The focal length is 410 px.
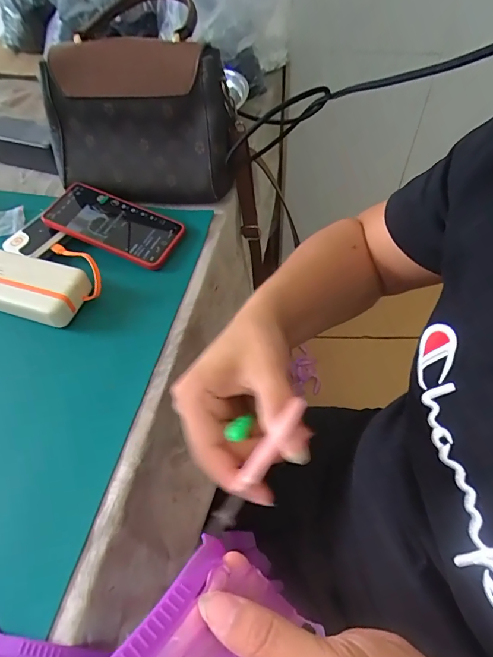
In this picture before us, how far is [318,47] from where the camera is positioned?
846mm

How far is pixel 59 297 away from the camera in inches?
16.71

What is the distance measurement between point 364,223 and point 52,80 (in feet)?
1.30

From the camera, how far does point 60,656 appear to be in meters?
0.28

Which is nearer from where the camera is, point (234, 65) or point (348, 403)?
point (234, 65)

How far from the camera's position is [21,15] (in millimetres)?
689

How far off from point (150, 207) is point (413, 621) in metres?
0.50

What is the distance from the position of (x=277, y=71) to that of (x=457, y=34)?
319mm

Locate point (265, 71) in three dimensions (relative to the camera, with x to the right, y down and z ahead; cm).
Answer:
(3.3, -46.1, 74.5)

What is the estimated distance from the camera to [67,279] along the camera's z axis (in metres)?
0.44

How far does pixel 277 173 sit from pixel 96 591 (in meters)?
0.93

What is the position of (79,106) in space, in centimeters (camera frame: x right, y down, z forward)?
(-19.7, -26.0, 47.8)

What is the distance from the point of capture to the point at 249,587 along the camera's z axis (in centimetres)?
19.8

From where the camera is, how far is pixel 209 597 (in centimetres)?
18.5

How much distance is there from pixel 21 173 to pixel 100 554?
1.765 ft

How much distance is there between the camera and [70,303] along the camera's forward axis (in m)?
0.43

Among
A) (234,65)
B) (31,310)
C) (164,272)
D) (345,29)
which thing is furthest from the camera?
(345,29)

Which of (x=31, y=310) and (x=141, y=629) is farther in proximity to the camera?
(x=31, y=310)

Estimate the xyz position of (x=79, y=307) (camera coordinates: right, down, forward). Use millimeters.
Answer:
(-184, -23, 442)

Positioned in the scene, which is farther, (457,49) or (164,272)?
(457,49)

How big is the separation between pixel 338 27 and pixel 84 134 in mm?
646

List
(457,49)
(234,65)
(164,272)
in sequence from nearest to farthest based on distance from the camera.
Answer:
(164,272) → (234,65) → (457,49)

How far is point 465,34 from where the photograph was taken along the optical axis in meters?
0.75
